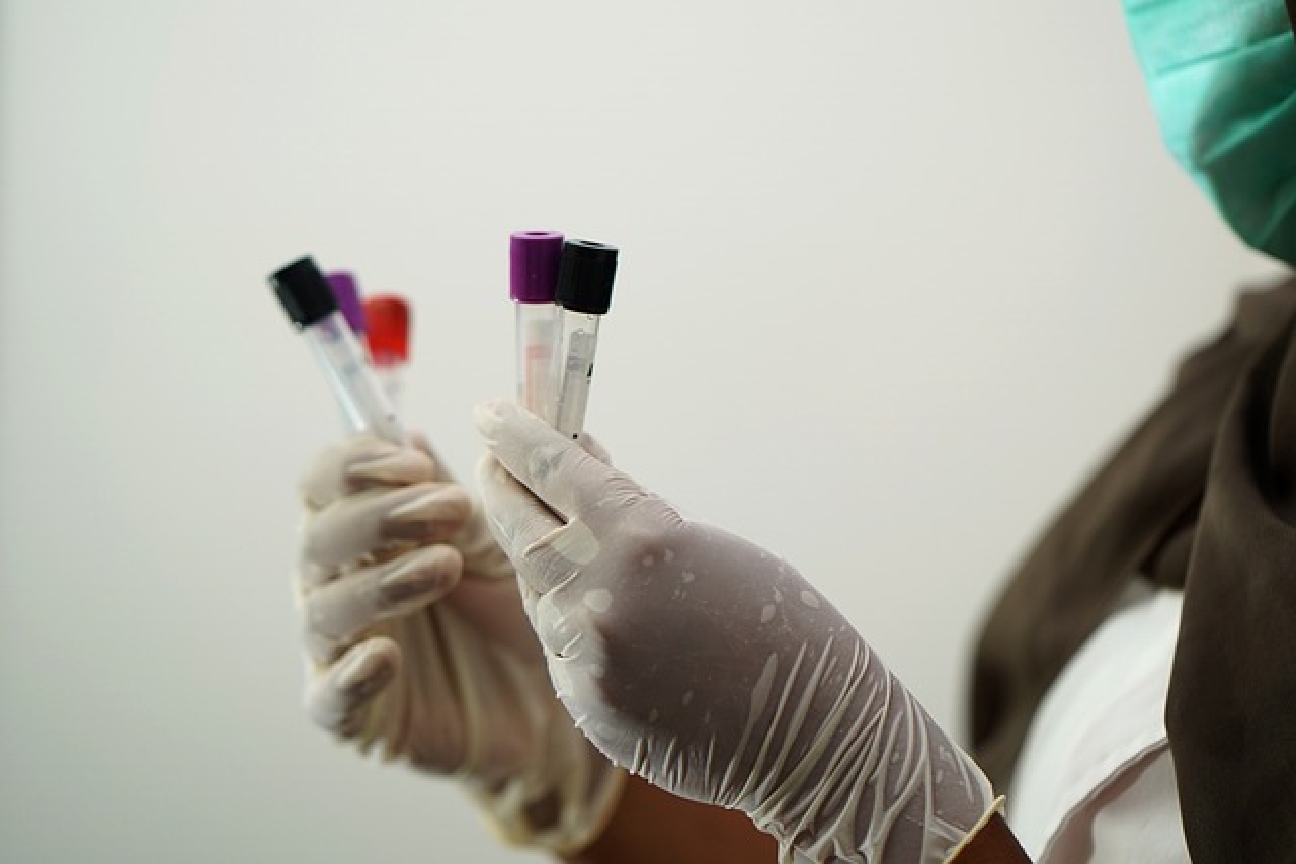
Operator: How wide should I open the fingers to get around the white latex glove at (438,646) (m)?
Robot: 0.083 meters.
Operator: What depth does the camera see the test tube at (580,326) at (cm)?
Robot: 54.2 centimeters.
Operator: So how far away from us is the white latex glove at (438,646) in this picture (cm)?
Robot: 71.9 centimeters.
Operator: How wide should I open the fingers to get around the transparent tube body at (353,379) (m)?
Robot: 0.013 meters.
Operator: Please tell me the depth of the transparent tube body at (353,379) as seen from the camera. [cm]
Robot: 62.2 centimeters.
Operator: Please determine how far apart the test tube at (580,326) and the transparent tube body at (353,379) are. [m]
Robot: 0.110 meters.
